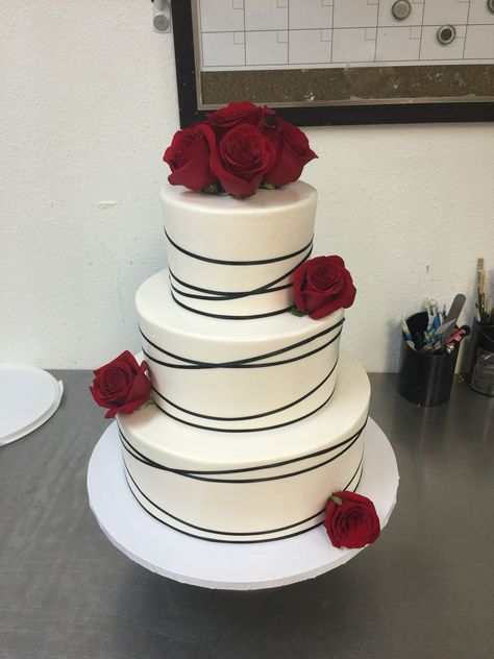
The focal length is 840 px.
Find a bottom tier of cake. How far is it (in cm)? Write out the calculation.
Position in the image: (247, 468)
Edge pixels: (132, 489), (362, 445)
Size in pixels = sqrt((362 - 132)^2 + (489 - 445)^2) = 234 px
Real size: about 23.2 cm
Depth = focal length * real size / size in pixels = 840 * 23.2 / 234 = 83.3 cm
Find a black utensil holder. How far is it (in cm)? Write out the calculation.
Position in the image: (424, 369)
Edge pixels: (414, 314), (431, 405)
Size in pixels = sqrt((431 - 414)^2 + (405 - 314)^2) = 93 px
Real size: about 12.8 cm
Depth = focal length * real size / size in pixels = 840 * 12.8 / 93 = 115.6 cm
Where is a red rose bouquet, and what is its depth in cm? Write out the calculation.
Position in the image: (238, 151)
Edge pixels: (163, 159), (307, 145)
Size in pixels = sqrt((307 - 163)^2 + (159 - 145)^2) = 145 px
Real size: about 13.7 cm
Depth = focal length * real size / size in pixels = 840 * 13.7 / 145 = 79.4 cm
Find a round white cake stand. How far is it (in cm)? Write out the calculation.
Position in the image: (227, 556)
Edge pixels: (102, 529), (386, 522)
Size in pixels = sqrt((386 - 102)^2 + (529 - 522)^2) = 284 px
Real size: about 28.1 cm
Depth = focal length * real size / size in pixels = 840 * 28.1 / 284 = 83.1 cm
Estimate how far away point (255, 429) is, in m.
0.832
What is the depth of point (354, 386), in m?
0.914
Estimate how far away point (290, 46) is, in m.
1.002
